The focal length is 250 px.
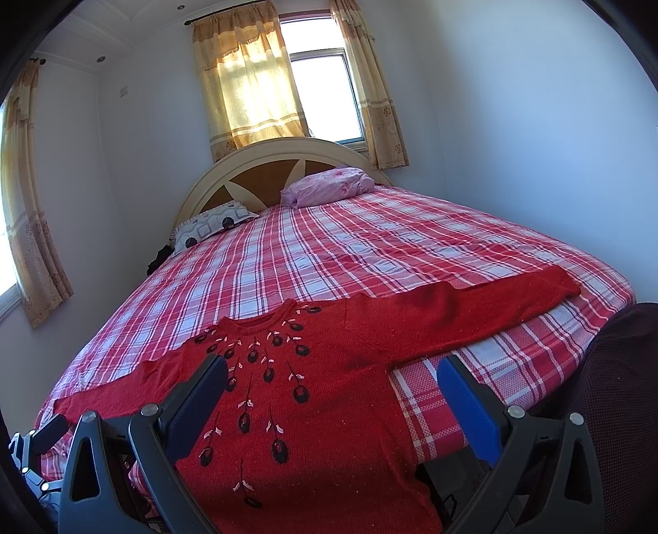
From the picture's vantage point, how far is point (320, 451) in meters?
0.236

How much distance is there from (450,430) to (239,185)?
213.1cm

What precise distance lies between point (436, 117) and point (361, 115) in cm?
76.6

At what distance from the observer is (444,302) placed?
382 millimetres

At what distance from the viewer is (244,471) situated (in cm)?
22.4

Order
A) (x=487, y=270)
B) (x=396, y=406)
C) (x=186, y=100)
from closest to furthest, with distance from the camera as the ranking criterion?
1. (x=396, y=406)
2. (x=487, y=270)
3. (x=186, y=100)

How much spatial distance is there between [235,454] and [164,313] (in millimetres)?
589

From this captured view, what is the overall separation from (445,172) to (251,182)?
5.980 ft

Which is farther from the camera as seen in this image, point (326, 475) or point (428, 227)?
point (428, 227)

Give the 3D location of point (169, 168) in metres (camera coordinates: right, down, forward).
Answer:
(-1.429, -1.020, 1.728)

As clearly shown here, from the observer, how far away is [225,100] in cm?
157.1

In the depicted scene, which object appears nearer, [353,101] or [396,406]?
[396,406]

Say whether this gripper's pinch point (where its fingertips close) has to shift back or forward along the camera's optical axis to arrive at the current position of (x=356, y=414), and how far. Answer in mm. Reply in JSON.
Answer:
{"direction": "forward", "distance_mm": 139}

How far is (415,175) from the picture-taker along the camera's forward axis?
2107 mm

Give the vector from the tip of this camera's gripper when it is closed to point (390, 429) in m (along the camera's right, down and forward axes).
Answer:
(0.065, 0.127, 0.113)

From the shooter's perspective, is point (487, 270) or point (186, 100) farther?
point (186, 100)

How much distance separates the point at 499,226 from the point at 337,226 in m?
0.631

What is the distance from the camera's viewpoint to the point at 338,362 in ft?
1.125

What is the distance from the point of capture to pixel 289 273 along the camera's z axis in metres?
0.705

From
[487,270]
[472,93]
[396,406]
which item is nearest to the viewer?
[396,406]

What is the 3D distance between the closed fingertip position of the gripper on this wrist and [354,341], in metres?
0.242

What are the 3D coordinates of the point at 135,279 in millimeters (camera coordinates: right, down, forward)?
(-1850, -32, 1856)

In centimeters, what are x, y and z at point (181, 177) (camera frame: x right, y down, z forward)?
(-130.8, -92.7, 179.2)

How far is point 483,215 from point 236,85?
209.7 cm

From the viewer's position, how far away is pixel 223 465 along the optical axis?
0.756 feet

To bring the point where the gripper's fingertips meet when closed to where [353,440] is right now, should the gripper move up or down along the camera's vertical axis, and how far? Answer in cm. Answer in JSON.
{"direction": "down", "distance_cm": 13.8}

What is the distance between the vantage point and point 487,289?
0.397 meters
